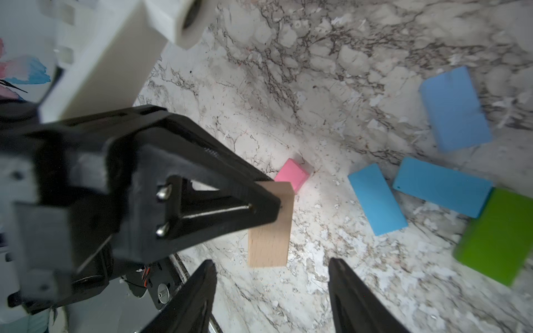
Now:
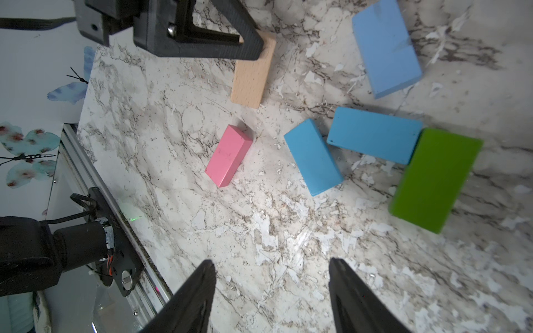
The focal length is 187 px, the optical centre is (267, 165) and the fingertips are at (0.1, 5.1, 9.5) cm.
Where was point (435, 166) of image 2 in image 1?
[505, 224]
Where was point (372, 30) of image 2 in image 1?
[443, 95]
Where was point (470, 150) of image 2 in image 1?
out of view
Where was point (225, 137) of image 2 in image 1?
[284, 169]
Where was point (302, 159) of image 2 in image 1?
[366, 200]
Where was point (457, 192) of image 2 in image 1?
[528, 250]
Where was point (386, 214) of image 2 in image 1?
[450, 259]
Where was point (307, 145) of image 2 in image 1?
[372, 187]
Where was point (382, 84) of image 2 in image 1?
[452, 144]
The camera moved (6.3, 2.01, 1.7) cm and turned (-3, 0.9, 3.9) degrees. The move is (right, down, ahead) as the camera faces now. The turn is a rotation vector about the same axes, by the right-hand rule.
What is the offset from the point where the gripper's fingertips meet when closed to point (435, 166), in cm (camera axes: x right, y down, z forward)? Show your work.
In image 1: (505, 224)
Lens distortion: small
Corrected for the turn = (505, 224) rotated by (3, -0.9, -3.9) degrees = (498, 197)
Shift in x = 498 - 435 = 63 px
Pixels from centre = 498 - 267 = 231 px
Depth = (focal length * move right - pixels from centre * move ahead) / shift = (187 * 6.3 - 231 * 1.7) / 63 = (1178.1 - 392.7) / 63 = 785.4 / 63 = 12.5 cm
Right of the camera = (x - centre x) * depth / focal length = (435 - 267) * 12.5 / 187 = 11.2 cm
Down from the camera = (y - centre y) * depth / focal length = (166 - 165) * 12.5 / 187 = 0.1 cm
Offset = (right, down, depth) - fingertips = (11.2, 0.1, 12.5) - (0.1, 5.1, 9.5) = (11.1, -5.0, 3.0) cm
Between the fingers? no
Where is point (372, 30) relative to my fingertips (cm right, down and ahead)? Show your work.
In image 1: (443, 95)
Lens distortion: small
Corrected for the turn = (443, 95) rotated by (3, -0.9, -3.9) degrees = (436, 73)
Shift in x = 436 - 372 = 64 px
Pixels from centre = 436 - 267 = 169 px
Depth = (focal length * move right - pixels from centre * move ahead) / shift = (187 * 6.3 - 169 * 1.7) / 64 = (1178.1 - 287.3) / 64 = 890.8 / 64 = 13.9 cm
Right of the camera: about 7.8 cm
Down from the camera: about -9.3 cm
Offset = (right, down, depth) - fingertips = (7.8, -9.3, 13.9) - (0.1, 5.1, 9.5) = (7.7, -14.4, 4.4) cm
Between the fingers? no
